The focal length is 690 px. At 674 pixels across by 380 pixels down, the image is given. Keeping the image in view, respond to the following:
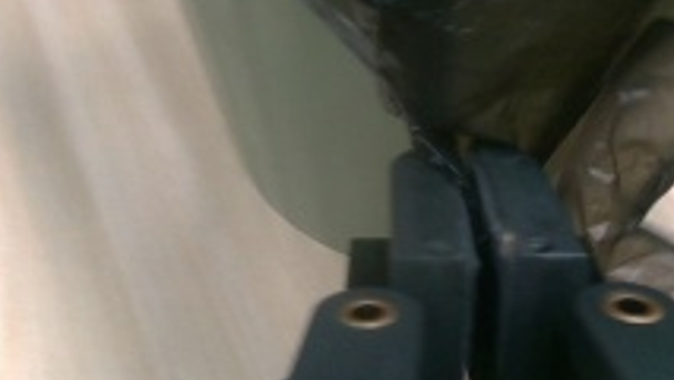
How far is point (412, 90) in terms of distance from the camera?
0.300ft

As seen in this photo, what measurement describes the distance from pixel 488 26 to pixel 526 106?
17 millimetres

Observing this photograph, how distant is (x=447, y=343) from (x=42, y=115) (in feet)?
0.837

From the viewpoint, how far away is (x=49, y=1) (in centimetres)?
32.4

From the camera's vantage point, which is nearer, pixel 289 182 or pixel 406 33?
pixel 406 33

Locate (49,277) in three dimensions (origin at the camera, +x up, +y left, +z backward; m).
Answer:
(-0.031, 0.101, -0.255)

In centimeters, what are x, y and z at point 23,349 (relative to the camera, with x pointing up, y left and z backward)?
(-5.3, 10.4, -24.2)

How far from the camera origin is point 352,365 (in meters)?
0.063

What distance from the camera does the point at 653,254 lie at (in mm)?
260

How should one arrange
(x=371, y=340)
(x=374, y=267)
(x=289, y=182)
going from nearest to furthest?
1. (x=371, y=340)
2. (x=374, y=267)
3. (x=289, y=182)

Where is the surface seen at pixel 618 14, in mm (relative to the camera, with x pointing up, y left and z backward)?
(23, -37, -87)

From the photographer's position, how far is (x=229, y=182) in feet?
0.902

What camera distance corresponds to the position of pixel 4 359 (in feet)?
0.789

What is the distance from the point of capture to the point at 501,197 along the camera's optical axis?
0.284ft

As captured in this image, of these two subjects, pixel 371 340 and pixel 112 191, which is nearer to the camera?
pixel 371 340

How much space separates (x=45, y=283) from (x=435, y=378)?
209 mm

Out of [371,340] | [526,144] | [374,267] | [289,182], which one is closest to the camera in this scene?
[371,340]

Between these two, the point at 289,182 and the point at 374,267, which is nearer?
the point at 374,267

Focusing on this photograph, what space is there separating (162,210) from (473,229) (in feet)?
0.655

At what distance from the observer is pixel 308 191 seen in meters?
0.230

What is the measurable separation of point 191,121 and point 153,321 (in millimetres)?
85

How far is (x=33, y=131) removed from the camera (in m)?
0.287
